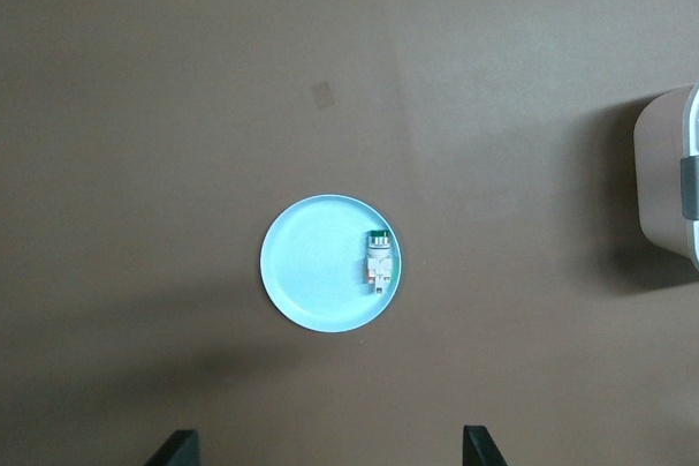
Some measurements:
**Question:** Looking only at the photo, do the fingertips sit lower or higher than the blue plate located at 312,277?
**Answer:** The fingertips are lower in the photo.

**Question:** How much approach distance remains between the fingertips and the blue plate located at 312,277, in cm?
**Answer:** About 44.4 centimetres, forward only.

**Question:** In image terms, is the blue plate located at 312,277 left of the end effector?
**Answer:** yes

